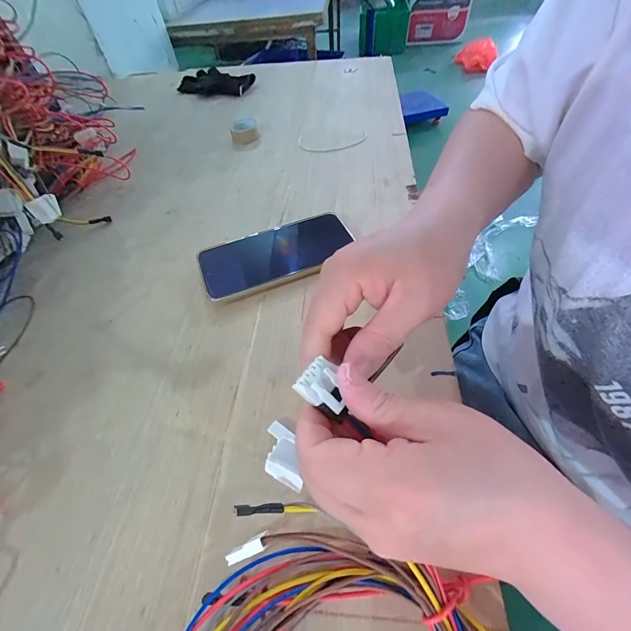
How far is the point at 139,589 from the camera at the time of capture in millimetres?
193

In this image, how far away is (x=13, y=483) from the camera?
23.5cm

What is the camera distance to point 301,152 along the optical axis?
1.588ft

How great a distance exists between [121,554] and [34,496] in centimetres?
8.3

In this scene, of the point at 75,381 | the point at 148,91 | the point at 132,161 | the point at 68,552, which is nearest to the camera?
the point at 68,552

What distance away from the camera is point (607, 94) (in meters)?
0.178

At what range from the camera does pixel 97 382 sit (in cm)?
27.9

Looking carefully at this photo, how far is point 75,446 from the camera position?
9.74 inches

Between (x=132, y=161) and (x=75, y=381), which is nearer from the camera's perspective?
(x=75, y=381)

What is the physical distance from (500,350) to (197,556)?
0.343 metres

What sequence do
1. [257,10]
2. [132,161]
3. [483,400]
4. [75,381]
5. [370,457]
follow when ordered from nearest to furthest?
[370,457] → [75,381] → [483,400] → [132,161] → [257,10]

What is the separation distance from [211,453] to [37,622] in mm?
124

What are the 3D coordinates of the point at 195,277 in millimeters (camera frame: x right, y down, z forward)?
(-126, -40, 342)

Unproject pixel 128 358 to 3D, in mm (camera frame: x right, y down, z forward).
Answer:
(-167, 39, 292)

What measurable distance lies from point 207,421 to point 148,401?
56 millimetres

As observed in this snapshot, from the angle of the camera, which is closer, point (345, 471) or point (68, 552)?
point (345, 471)

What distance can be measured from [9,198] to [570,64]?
507 mm

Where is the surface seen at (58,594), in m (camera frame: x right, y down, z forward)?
(-0.153, 0.166, 0.194)

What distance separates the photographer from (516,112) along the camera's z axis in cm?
24.0

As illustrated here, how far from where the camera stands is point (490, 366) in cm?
38.5

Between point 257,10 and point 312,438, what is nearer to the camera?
point 312,438

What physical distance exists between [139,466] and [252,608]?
12.0 cm

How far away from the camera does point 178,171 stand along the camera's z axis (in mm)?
479
